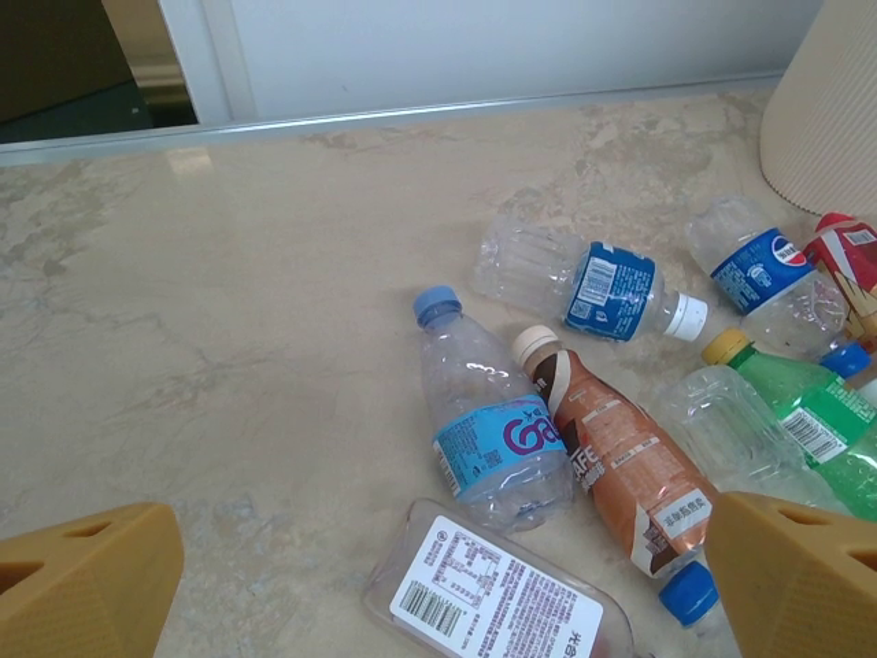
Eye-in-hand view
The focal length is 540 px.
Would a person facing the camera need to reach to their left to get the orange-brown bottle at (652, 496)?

Yes

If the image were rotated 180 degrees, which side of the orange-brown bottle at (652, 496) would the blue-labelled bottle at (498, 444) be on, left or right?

Right

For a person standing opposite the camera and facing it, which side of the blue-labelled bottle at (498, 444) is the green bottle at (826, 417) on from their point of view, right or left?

Left

